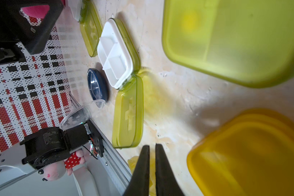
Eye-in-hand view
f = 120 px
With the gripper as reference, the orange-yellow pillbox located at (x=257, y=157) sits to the right.
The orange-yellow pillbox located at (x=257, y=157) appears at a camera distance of 2.4 inches.
